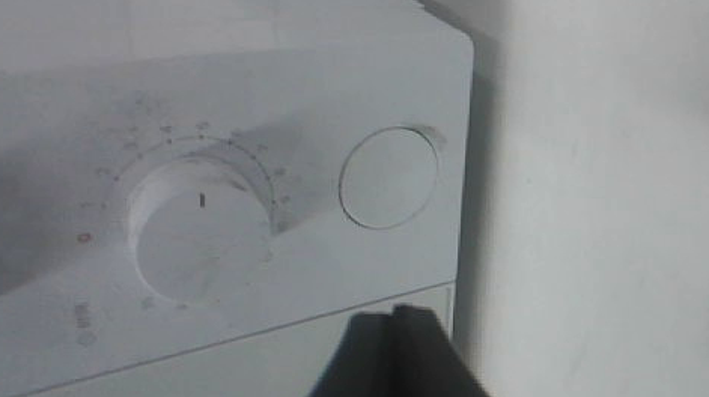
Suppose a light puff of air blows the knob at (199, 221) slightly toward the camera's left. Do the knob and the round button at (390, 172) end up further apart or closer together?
further apart
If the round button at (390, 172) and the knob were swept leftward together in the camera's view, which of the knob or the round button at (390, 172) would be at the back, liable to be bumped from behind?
the round button
